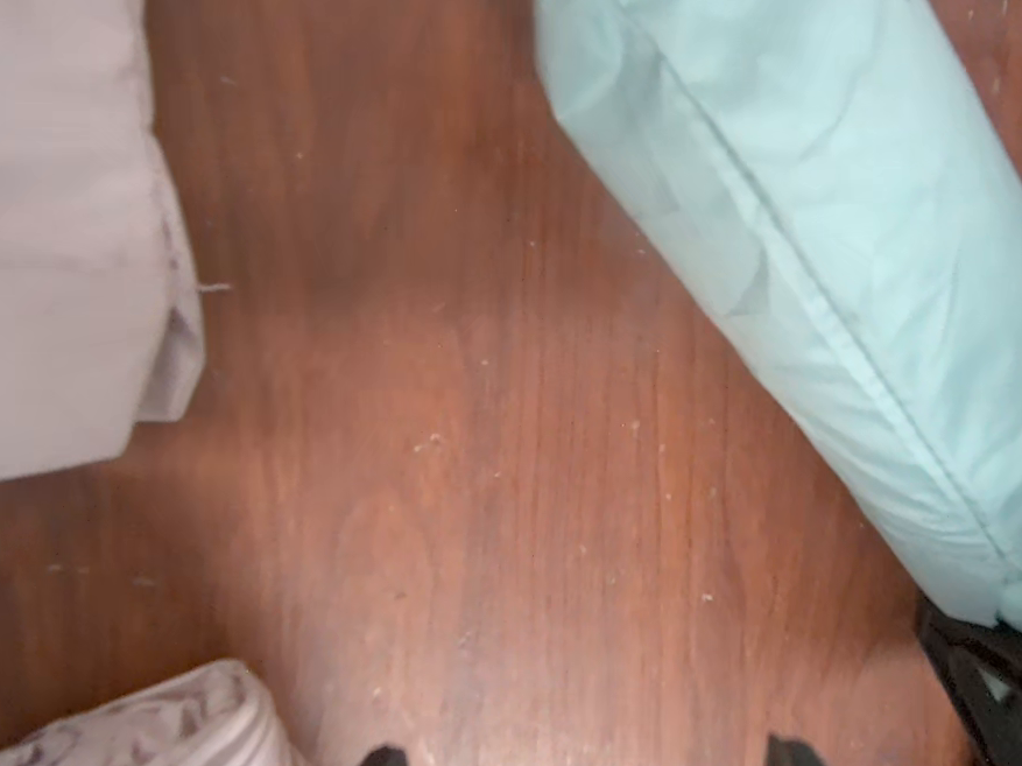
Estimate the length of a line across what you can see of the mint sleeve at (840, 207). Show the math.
Real size ≈ 6.0 cm
Opposite edges: (700, 309), (982, 105)
Apparent size = √((982 - 700)² + (309 - 105)²) = 348 px
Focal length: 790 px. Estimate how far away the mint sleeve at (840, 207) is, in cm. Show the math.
Distance from the camera = focal length × real size / apparent size = 790 × 6.0 / 348 = 13.6 cm
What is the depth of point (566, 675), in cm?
16.2
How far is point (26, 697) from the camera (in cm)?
12.1
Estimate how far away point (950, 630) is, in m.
0.176
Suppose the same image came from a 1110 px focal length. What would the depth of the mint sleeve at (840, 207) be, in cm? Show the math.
Distance from the camera = focal length × real size / apparent size = 1110 × 6.0 / 348 = 19.1 cm
